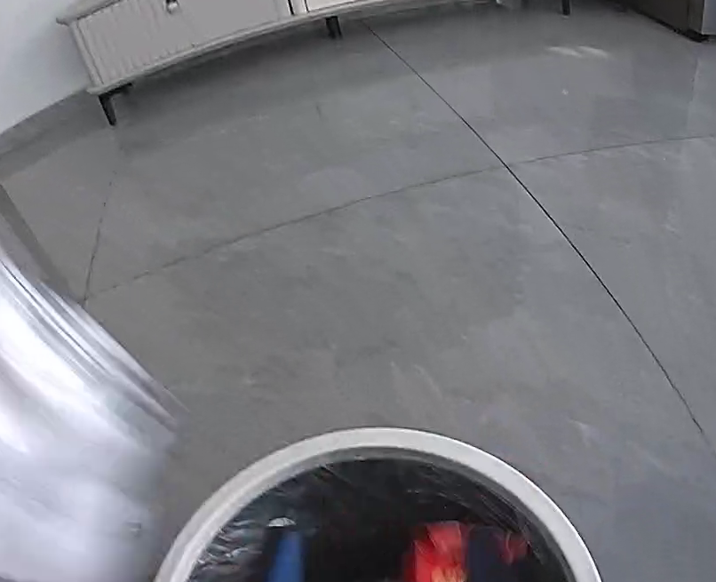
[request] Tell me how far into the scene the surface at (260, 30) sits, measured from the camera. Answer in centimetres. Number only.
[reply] 147.3
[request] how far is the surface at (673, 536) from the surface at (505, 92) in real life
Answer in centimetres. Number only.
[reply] 101.5
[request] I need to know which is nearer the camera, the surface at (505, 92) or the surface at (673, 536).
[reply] surface at (673, 536)
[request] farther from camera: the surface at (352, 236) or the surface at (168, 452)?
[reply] surface at (352, 236)
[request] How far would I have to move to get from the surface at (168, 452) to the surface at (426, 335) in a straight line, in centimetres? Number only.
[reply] 36.1
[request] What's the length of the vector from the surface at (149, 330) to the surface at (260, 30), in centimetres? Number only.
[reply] 106.7
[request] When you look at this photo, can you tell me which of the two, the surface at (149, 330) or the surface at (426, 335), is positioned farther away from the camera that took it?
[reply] surface at (149, 330)
